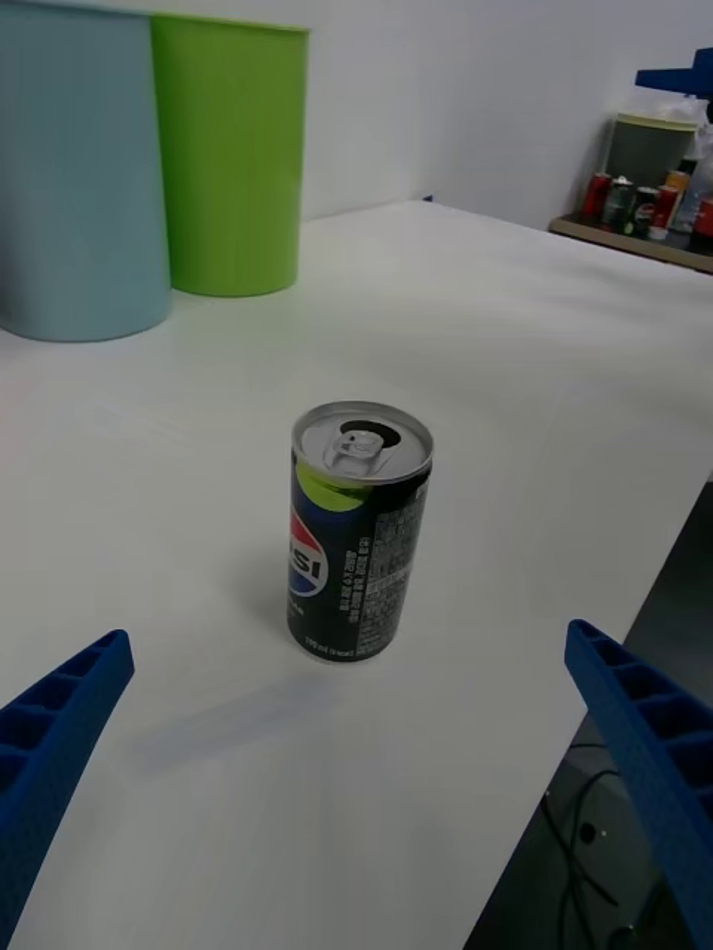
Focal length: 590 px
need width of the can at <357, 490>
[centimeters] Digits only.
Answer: 4.9
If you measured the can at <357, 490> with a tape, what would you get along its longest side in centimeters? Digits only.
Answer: 11.0
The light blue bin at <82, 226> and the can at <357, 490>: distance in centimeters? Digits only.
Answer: 36.4
